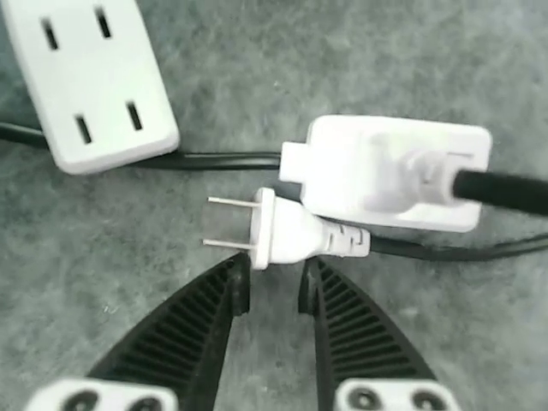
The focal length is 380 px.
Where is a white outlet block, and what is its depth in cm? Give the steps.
Position in the image: (90, 78)
Opposite edges: (29, 94), (154, 54)
Size in the image = √((154 − 29)² + (94 − 54)²) = 131 px
Real size ≈ 3.0 cm
Distance from the camera = focal length × real size / size in the image = 380 × 3.0 / 131 = 8.7 cm
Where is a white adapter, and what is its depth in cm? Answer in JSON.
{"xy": [394, 175], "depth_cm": 9.5}
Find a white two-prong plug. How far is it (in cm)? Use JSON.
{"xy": [288, 238], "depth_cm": 11.1}
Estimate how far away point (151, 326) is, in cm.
9.2
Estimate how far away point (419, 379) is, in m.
0.080
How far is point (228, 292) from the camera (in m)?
0.111
